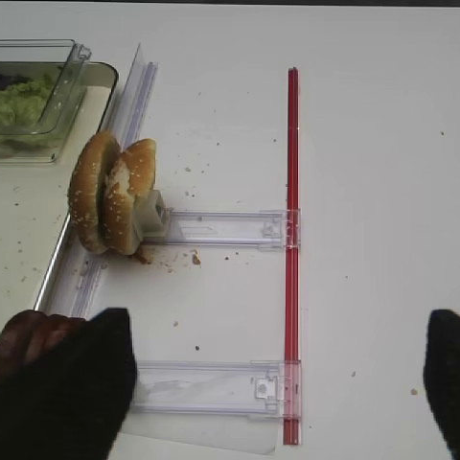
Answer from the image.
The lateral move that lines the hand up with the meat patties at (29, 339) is 6 inches to the left.
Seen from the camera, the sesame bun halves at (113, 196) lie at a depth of 13 inches.
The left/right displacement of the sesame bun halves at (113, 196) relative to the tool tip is 5 inches to the left.
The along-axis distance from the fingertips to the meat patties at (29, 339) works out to 5 inches.
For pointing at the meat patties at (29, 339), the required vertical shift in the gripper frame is down.
